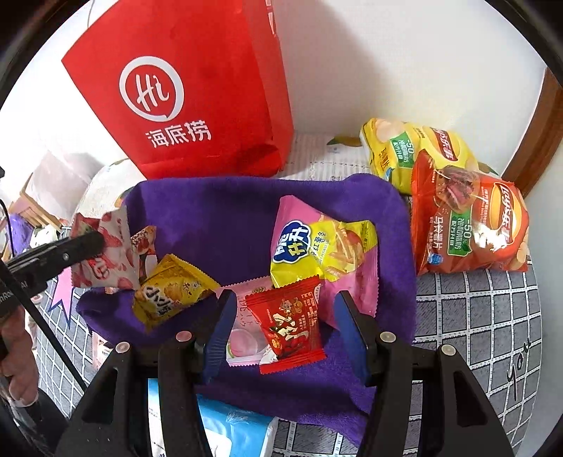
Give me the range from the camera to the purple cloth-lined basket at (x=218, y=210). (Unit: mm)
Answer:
235 mm.
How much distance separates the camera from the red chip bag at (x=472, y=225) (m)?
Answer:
0.147 m.
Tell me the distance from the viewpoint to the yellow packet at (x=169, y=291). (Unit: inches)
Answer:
6.4 in.
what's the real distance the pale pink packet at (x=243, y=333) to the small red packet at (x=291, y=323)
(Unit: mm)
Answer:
48 mm.
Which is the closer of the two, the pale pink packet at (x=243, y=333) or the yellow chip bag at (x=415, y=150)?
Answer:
The pale pink packet.
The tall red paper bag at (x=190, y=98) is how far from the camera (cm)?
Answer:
15.7 cm.
